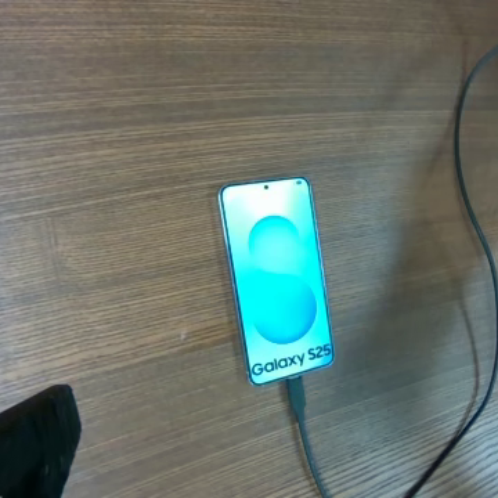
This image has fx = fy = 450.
How far in front of the tool tip does the phone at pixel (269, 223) sit along the gripper's pointing direction, ignoring sideways offset?
23.0 cm
What lateral offset separates the phone from the gripper's fingertips?
Left 2.2 cm
